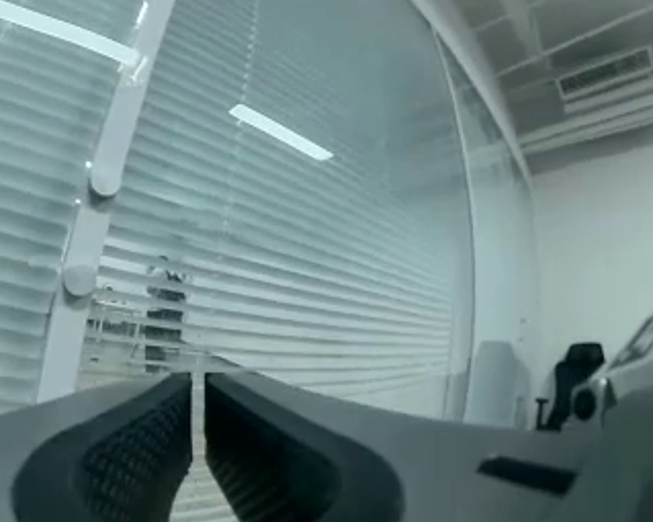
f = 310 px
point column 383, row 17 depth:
99.2 cm.
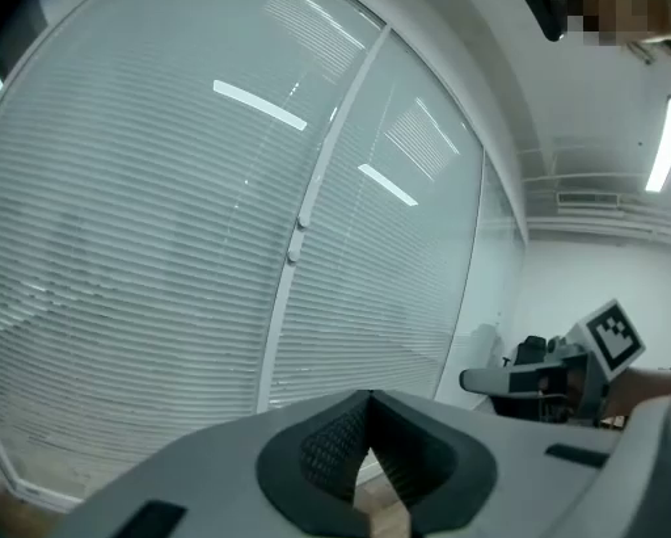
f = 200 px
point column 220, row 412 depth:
50.1 cm.
